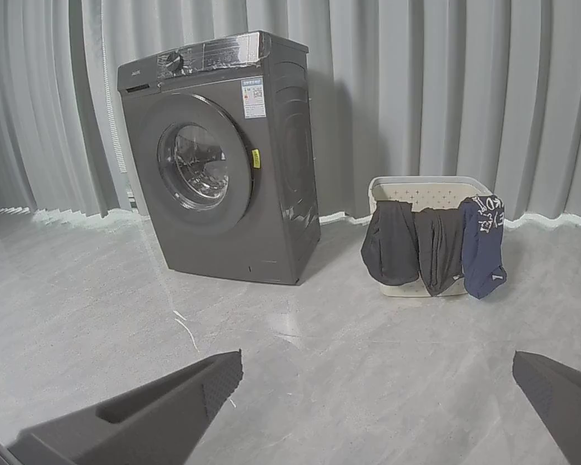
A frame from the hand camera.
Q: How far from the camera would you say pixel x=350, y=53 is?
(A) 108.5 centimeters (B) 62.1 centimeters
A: A
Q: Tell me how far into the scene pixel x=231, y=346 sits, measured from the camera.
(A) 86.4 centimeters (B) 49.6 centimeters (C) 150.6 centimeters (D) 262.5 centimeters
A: A
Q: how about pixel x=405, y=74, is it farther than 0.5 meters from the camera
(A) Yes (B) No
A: A
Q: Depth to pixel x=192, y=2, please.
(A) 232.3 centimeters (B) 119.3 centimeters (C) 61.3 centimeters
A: B
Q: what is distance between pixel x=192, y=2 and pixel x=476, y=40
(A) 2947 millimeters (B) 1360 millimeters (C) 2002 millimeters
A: B
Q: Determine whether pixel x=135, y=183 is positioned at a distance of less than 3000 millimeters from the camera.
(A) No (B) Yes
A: B
